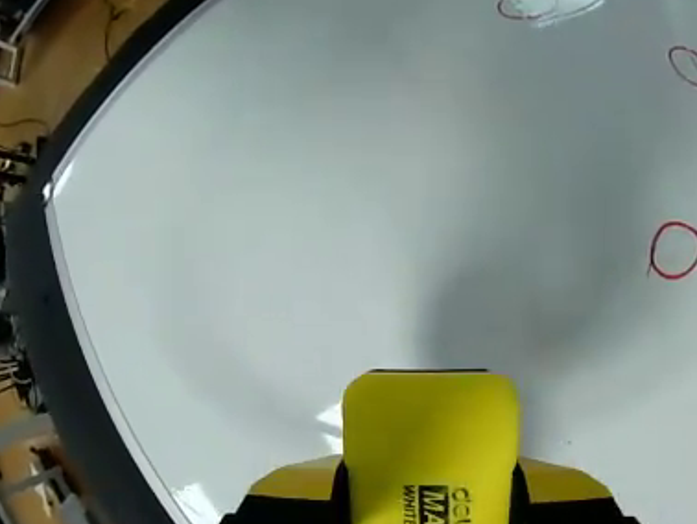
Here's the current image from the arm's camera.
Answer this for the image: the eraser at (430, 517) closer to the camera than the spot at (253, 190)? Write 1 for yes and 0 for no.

1

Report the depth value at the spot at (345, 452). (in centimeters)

I'd say 9.0 cm.

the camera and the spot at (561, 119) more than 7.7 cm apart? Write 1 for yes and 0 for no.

1

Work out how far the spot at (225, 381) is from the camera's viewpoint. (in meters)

About 0.206 m from the camera.

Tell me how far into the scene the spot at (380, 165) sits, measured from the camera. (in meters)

Roughly 0.185 m.

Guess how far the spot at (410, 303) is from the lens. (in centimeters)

17.7 cm.

